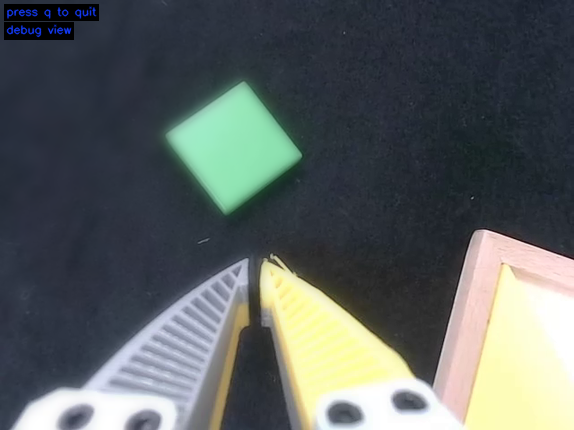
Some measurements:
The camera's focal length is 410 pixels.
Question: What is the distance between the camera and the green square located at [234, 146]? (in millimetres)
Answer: It's about 144 millimeters away.

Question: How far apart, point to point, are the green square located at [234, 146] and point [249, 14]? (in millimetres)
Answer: About 55 millimeters, straight-line.

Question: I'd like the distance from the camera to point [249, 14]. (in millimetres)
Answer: Roughly 158 millimeters.

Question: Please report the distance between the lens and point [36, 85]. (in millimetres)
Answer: Roughly 146 millimeters.

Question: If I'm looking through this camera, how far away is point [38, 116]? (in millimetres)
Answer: Its depth is about 145 millimeters.

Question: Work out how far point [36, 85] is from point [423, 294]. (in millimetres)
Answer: Straight line: 159 millimeters.

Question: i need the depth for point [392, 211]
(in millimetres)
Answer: Depth: 155 millimeters.

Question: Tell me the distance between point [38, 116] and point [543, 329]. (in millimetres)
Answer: It comes to 200 millimeters.

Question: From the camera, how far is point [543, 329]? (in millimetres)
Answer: The camera is 153 millimeters from point [543, 329].

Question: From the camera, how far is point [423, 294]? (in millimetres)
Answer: 152 millimeters.

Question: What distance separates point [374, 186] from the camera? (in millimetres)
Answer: It's roughly 155 millimeters from the lens.

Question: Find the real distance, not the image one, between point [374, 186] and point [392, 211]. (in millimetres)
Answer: They're about 12 millimeters apart.

